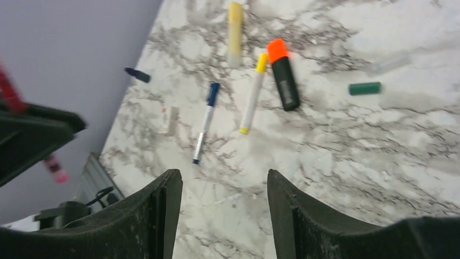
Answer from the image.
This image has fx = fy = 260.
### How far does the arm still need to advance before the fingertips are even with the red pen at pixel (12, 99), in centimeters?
5.3 centimeters

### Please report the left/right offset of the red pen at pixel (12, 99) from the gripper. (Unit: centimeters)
left 14.6 centimeters

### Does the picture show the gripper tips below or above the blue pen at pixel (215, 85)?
below

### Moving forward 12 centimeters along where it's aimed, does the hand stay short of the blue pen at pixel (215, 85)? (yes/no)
yes

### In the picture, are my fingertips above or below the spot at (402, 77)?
below

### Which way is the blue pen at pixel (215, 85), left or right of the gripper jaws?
left

